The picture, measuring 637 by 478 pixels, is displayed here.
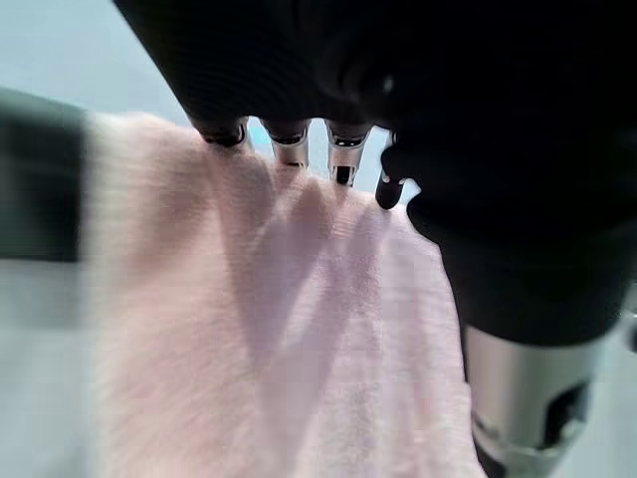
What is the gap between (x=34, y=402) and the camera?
0.459 ft

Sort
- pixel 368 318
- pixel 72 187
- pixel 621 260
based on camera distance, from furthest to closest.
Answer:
pixel 368 318 > pixel 72 187 > pixel 621 260

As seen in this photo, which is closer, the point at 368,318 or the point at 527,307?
the point at 527,307

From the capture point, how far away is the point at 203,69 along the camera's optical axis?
0.07 m

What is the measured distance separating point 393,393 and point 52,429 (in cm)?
18.5

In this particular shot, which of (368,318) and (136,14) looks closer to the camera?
(136,14)

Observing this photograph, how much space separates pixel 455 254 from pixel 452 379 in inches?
6.78

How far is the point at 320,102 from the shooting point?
0.280 feet

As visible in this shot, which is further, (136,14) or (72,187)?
(72,187)

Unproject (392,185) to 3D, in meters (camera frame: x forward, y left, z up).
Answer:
(0.184, -0.040, 0.043)

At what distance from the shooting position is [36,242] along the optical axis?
0.14 meters

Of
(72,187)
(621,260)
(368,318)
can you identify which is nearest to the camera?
(621,260)

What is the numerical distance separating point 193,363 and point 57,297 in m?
0.07

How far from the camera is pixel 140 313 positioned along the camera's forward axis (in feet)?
0.53

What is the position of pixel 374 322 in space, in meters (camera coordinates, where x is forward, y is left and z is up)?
(0.211, -0.034, -0.044)

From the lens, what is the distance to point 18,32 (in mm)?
148

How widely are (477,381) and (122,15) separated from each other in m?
0.11

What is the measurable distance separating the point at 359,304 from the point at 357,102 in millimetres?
156

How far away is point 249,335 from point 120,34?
0.18 m

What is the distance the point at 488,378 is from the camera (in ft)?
0.23

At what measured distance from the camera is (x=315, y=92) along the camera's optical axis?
0.08m

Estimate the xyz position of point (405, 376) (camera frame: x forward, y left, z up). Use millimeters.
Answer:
(213, -55, -82)

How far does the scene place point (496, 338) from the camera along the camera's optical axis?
2.43 inches
